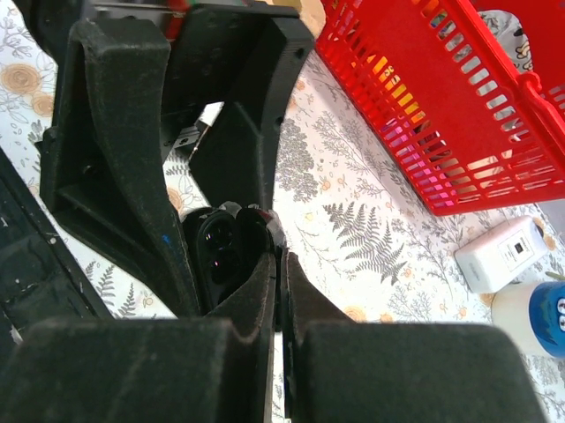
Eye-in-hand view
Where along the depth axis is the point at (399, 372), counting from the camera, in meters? 0.031 m.
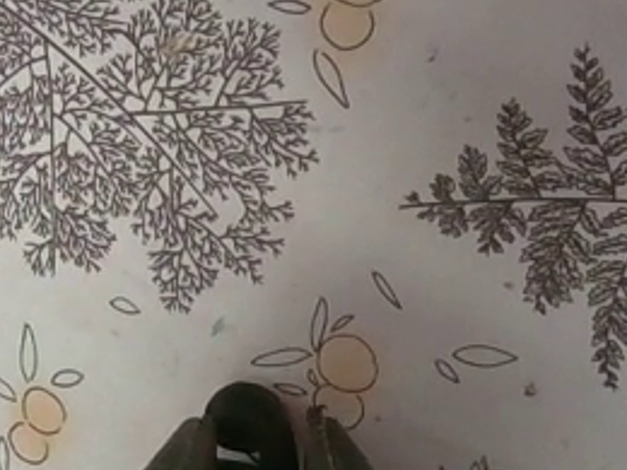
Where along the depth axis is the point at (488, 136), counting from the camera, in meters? 0.140 m.
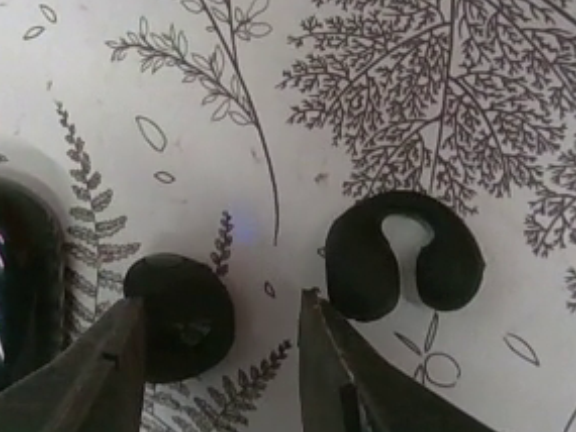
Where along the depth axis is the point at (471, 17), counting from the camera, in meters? 0.139 m.
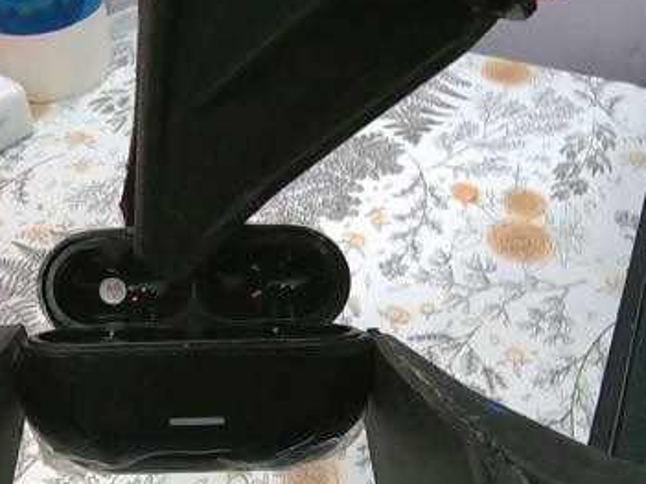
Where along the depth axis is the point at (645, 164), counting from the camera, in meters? 0.560 m.
